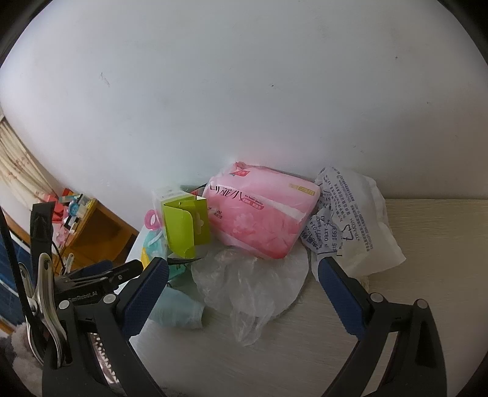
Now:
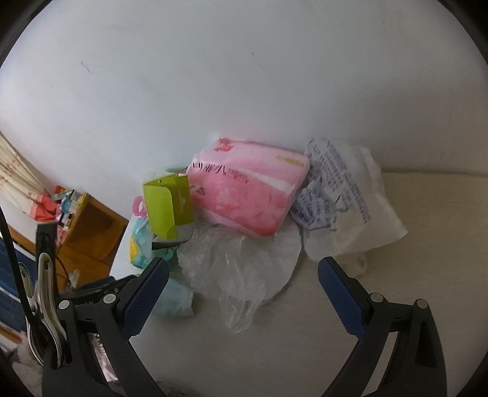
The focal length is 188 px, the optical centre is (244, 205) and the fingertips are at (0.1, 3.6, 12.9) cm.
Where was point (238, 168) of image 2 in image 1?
[254, 195]
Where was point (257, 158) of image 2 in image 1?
[272, 185]
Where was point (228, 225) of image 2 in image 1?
[243, 248]
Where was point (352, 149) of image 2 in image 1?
[360, 180]
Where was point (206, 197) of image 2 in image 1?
[224, 221]
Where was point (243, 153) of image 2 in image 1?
[258, 179]
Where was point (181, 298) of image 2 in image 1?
[192, 311]
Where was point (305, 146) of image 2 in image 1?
[316, 174]
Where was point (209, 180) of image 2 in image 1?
[226, 204]
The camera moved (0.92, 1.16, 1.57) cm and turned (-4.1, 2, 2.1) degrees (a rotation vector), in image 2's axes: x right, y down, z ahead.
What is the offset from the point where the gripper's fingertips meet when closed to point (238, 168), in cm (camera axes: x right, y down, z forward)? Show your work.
Same point in image 1: (254, 195)
Lens distortion: small
With the camera's turn undone = (254, 195) rotated by (4.1, -2, -2.1) degrees = (247, 181)
Shift in y = 181 - 168 = 13 px
Pixels from centre = 181 - 205 = -24 px
Depth = (focal length * move down - pixels from centre * move ahead) / shift = (188 * 1.16 - (-24) * 1.57) / 13 = (218.08 - (-37.68)) / 13 = 255.76 / 13 = 19.7 cm
Right of the camera = (x - centre x) * depth / focal length = (238 - 244) * 19.7 / 188 = -0.6 cm
Down from the camera = (y - centre y) * depth / focal length = (168 - 205) * 19.7 / 188 = -3.9 cm
Offset = (right, down, depth) - fingertips = (-0.6, -3.9, 19.7) - (0.1, 3.6, 12.9) = (-0.7, -7.5, 6.8) cm
Between the fingers? no
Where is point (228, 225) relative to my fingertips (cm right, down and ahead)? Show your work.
Same point in image 1: (243, 248)
Lens distortion: too large to triangulate
Depth: about 18.3 cm
Right of the camera = (x - centre x) * depth / focal length = (228 - 244) * 18.3 / 188 = -1.6 cm
Down from the camera = (y - centre y) * depth / focal length = (225 - 205) * 18.3 / 188 = 1.9 cm
Offset = (right, down, depth) - fingertips = (-1.6, 1.9, 18.3) - (0.1, 3.6, 12.9) = (-1.7, -1.7, 5.4) cm
Between the fingers? no
